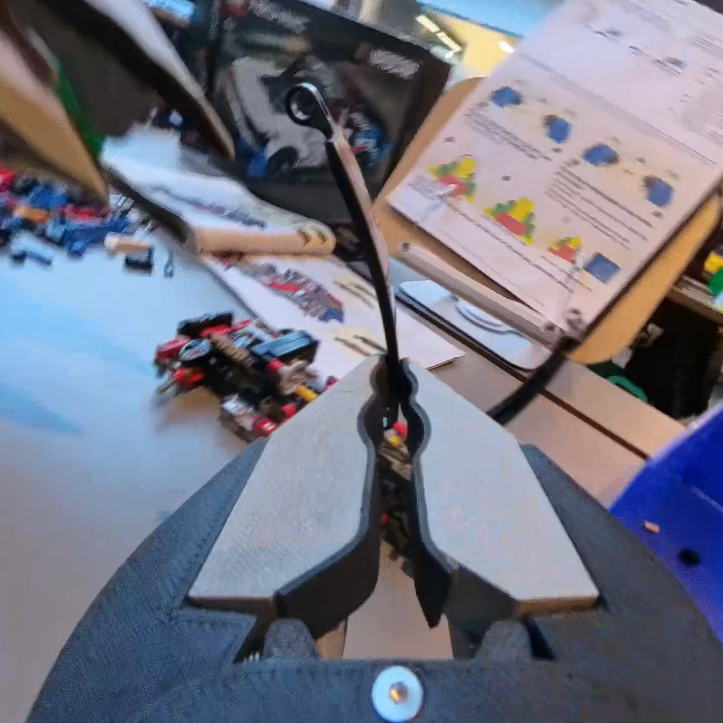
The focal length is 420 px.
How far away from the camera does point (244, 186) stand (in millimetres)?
780

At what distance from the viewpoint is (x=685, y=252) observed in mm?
428

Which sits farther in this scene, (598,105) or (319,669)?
(598,105)

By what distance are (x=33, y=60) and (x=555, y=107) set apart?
49.8 centimetres

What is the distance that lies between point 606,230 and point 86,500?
0.51 metres

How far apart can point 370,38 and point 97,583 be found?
2.128 feet

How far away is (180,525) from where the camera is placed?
7.5 centimetres

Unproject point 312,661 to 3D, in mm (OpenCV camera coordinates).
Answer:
(-6, 38, 51)

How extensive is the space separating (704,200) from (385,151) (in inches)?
14.87

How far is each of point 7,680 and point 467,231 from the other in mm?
506

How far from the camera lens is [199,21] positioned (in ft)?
2.48

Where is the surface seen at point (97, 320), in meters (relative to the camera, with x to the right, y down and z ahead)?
(-0.191, -0.027, 0.335)

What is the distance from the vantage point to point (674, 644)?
0.05 m

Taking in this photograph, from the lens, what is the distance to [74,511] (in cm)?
20.5

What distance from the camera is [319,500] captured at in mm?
79

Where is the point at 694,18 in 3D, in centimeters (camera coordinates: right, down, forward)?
(39.9, -40.2, 51.3)

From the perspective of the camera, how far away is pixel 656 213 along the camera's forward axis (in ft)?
1.45

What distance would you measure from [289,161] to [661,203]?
1.706ft

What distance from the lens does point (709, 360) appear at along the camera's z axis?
1.73 meters
